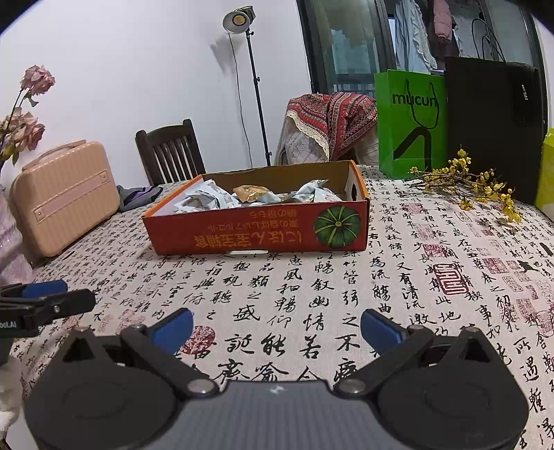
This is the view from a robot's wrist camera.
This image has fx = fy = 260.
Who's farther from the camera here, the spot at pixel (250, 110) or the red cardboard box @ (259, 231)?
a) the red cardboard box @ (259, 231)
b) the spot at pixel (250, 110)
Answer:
b
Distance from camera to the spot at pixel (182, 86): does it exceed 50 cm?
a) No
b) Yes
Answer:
b
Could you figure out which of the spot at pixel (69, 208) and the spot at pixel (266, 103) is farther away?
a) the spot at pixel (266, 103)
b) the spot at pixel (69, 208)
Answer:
a
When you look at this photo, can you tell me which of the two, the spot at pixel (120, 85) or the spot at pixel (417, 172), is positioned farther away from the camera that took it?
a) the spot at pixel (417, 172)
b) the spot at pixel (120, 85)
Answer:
b
